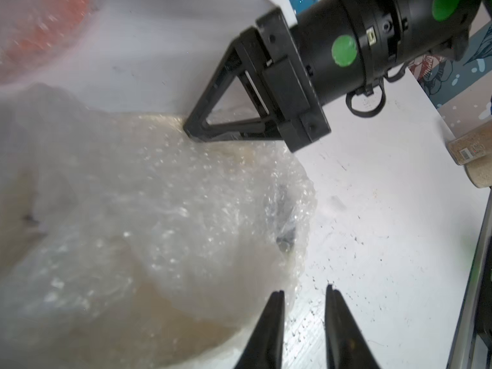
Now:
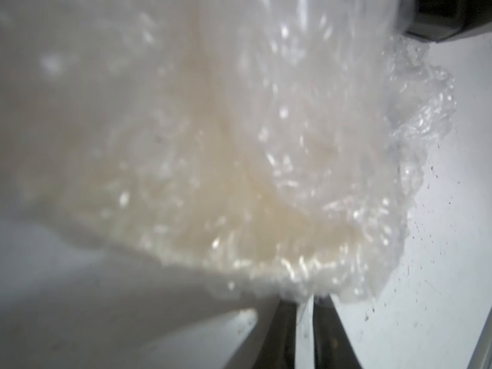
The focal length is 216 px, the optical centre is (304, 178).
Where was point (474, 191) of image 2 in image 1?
[406, 237]
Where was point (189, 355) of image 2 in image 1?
out of view
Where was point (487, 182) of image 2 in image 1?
[420, 222]
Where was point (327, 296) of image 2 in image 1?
moved
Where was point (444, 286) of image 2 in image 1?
[391, 337]
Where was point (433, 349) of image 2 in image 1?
out of view
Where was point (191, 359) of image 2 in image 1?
out of view
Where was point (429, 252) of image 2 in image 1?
[367, 312]
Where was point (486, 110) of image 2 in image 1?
[405, 160]
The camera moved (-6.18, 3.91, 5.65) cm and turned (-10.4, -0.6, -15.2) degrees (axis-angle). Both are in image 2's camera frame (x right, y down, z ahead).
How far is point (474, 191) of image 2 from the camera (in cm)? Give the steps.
Match in image 1: (406, 237)
Lens distortion: small
Corrected for the turn = (406, 237) rotated by (10.4, 0.6, 15.2) degrees = (391, 221)
Shift in x = 391 - 474 = -83 px
Pixels from centre = 391 - 304 = 87 px
Depth = (focal length * move right - pixels from centre * move ahead) / shift = (216 * (-6.18) - 87 * 5.65) / (-83) = (-1334.88 - 491.55) / (-83) = -1826.43 / (-83) = 22.0 cm
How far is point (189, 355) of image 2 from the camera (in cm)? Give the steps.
Match in image 1: out of view, so can't triangulate
Depth: about 7.3 cm
